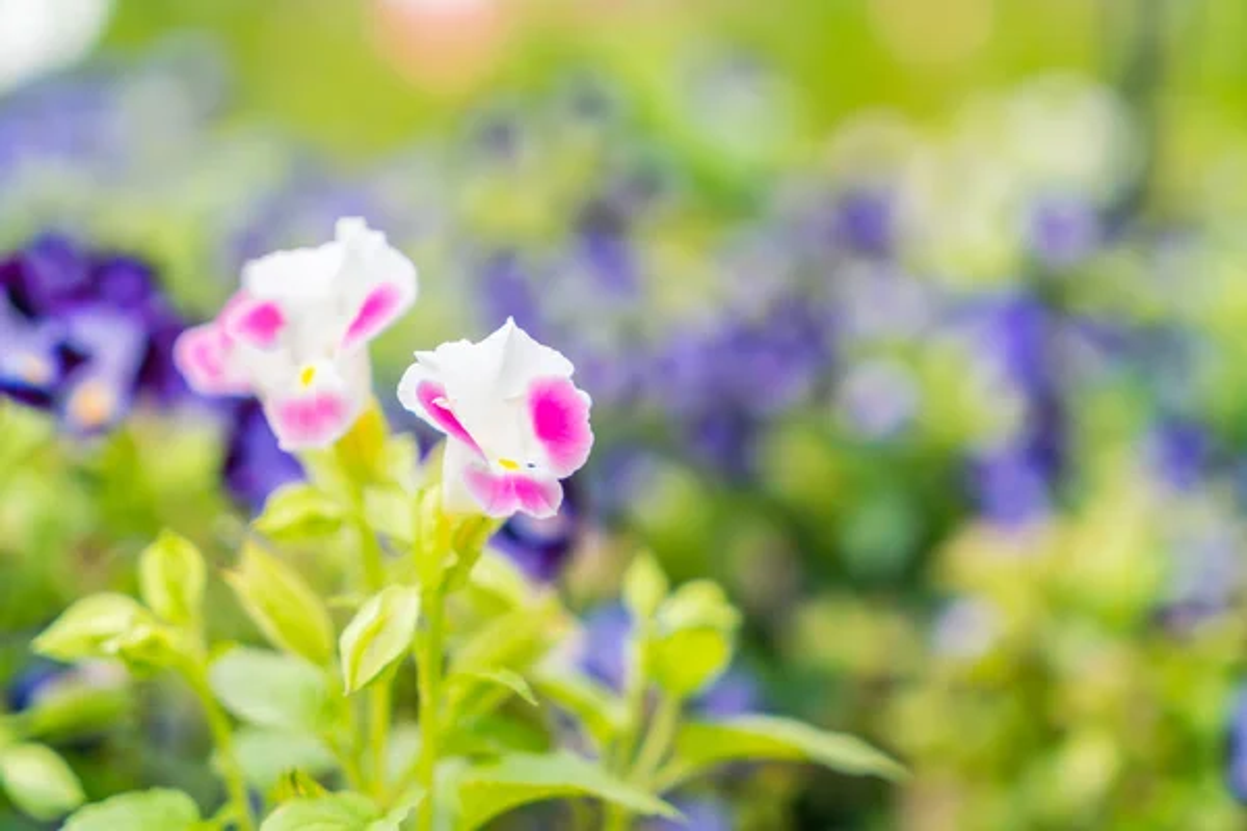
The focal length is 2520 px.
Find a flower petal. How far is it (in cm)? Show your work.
Location: (512, 493)
Edge pixels: (464, 483), (562, 501)
Apparent span = √((562 − 464)² + (501 − 483)²) = 100 px
Physical span ≈ 1.2 cm
Depth = focal length × physical span / apparent span = 2520 × 1.2 / 100 = 30.2 cm
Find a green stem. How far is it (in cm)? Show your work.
Location: (383, 684)
Edge pixels: (360, 495), (381, 794)
Apparent span = √((381 − 360)² + (794 − 495)²) = 300 px
Physical span ≈ 4.1 cm
Depth = focal length × physical span / apparent span = 2520 × 4.1 / 300 = 34.4 cm
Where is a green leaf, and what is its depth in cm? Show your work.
Location: (774, 746)
Edge pixels: (676, 742), (903, 767)
Apparent span = √((903 − 676)² + (767 − 742)²) = 228 px
Physical span ≈ 3.3 cm
Depth = focal length × physical span / apparent span = 2520 × 3.3 / 228 = 36.5 cm
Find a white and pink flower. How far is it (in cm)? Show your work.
Location: (304, 333)
Edge pixels: (206, 393), (393, 248)
Apparent span = √((393 − 206)² + (393 − 248)²) = 237 px
Physical span ≈ 3.1 cm
Depth = focal length × physical span / apparent span = 2520 × 3.1 / 237 = 33.0 cm
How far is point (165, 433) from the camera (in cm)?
49.0
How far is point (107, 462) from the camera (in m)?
0.453
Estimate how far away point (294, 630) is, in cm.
34.8
